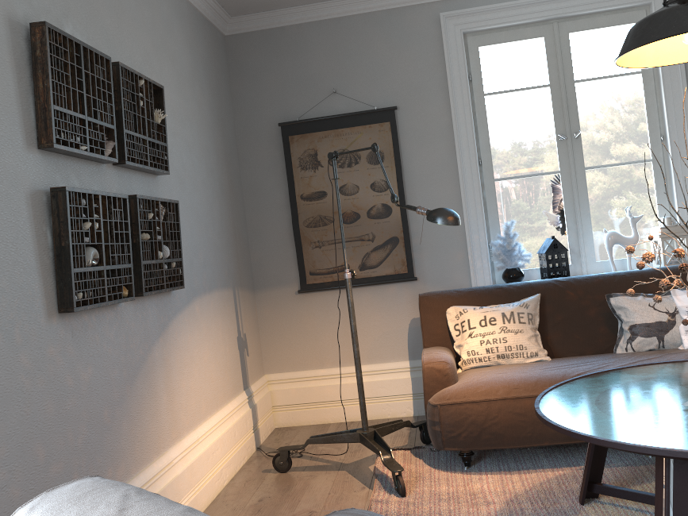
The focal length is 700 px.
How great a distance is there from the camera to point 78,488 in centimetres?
115

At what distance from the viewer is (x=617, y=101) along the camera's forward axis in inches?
175

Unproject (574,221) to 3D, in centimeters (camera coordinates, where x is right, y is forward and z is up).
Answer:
(147, 449, 24)

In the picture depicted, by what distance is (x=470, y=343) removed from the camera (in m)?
3.73

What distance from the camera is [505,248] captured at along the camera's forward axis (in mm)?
4317

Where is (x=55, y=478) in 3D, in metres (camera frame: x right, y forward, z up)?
(-0.90, 2.19, -0.68)

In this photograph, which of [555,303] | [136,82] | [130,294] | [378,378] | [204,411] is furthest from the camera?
[378,378]

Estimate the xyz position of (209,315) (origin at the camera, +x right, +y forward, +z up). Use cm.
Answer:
(-72, 378, -31)

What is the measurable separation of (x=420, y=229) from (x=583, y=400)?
219 cm

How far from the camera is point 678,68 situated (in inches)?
170

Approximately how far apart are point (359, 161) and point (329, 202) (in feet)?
1.08

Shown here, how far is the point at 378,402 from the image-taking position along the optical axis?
461 centimetres

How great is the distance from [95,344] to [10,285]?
1.71 feet

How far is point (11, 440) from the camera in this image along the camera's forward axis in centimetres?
200

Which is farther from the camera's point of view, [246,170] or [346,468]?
[246,170]

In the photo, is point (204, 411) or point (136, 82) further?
point (204, 411)

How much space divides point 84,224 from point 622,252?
3358mm

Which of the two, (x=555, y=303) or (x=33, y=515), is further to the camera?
(x=555, y=303)

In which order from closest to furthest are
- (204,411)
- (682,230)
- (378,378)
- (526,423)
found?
(526,423) < (204,411) < (682,230) < (378,378)

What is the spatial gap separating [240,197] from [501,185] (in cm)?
171

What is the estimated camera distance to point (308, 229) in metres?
4.64

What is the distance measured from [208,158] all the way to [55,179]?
1724 millimetres

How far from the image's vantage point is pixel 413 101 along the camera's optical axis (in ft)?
15.0
